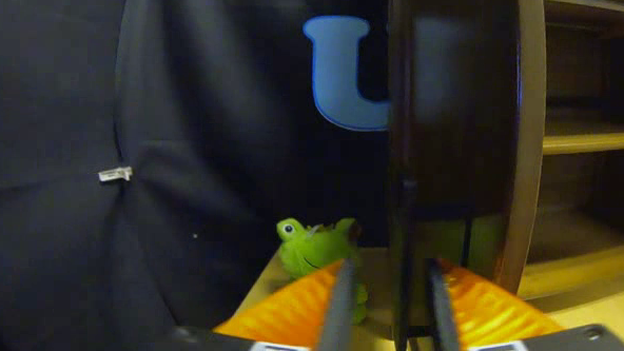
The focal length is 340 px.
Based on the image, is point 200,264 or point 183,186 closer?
point 183,186

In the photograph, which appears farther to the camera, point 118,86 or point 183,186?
point 183,186

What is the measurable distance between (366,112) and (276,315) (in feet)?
2.42

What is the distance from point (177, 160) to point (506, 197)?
0.86 metres

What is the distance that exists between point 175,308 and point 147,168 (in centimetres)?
51.9

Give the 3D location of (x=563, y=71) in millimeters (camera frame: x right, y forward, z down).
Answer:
(573, 580, -250)

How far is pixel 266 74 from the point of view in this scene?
2.584ft

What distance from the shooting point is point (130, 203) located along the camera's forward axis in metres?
0.83

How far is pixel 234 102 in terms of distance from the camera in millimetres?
815

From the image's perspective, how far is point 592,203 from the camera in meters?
0.69

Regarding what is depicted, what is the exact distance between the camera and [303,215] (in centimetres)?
92.0

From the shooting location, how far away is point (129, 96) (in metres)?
0.76

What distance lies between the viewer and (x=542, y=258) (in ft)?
1.80

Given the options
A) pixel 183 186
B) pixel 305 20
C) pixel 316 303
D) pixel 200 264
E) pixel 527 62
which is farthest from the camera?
pixel 200 264

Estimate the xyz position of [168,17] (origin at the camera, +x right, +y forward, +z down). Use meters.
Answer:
(-0.403, 0.738, -0.429)

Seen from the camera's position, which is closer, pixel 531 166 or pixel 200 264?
pixel 531 166

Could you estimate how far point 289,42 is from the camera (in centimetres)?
75.6

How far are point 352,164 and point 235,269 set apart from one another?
1.702ft

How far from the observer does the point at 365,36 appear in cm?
72.7

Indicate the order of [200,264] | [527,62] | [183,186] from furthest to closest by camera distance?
[200,264]
[183,186]
[527,62]

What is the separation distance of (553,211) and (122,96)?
3.809 ft

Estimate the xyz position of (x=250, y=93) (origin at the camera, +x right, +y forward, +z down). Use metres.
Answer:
(-0.158, 0.806, -0.222)

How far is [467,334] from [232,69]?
82.1cm
